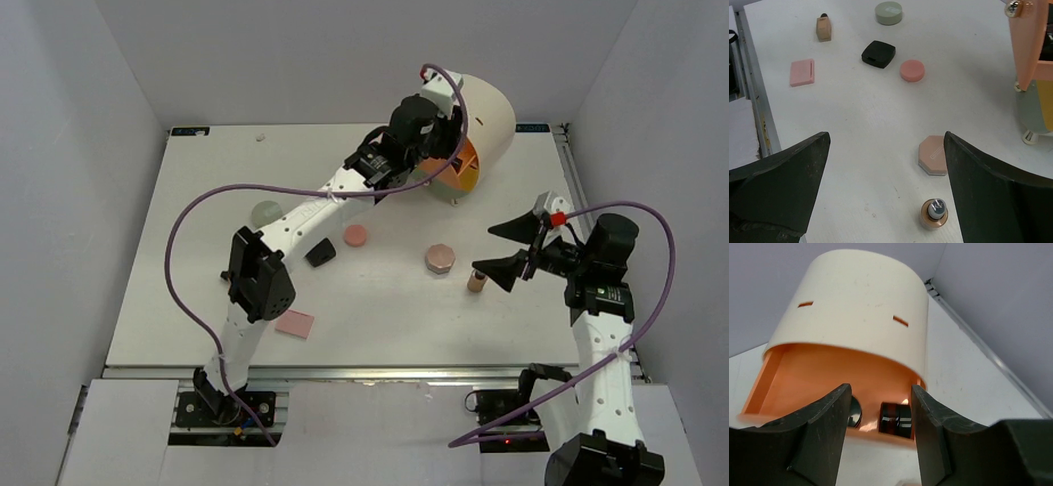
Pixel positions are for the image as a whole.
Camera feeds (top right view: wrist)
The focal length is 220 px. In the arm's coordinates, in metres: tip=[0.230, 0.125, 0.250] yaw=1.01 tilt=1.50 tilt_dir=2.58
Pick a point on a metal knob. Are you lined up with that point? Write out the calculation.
Metal knob: at (1013, 8)
Spot straight below the gripper: (894, 209)
Offset right in the image ~ 0.158 m
Offset up in the image ~ 0.200 m
Image right, in the arm's axes = (cos(yaw), sin(yaw)) = (cos(1.01), sin(1.01)) = (0.532, 0.847)
Image up, in the arm's axes = (-sin(yaw), cos(yaw)) = (-0.847, 0.532)
Move = offset right * image right + offset up * image up = 0.158 * (0.532, 0.847) + 0.200 * (-0.847, 0.532) = (-0.085, 0.240) m
New position = tip + move = (0.230, 0.125) + (-0.085, 0.240) = (0.145, 0.365) m
Distance to move = sqrt((-0.085)**2 + 0.240**2) = 0.255 m
Lined up (within 0.02 m)? 0.255 >= 0.02, so no
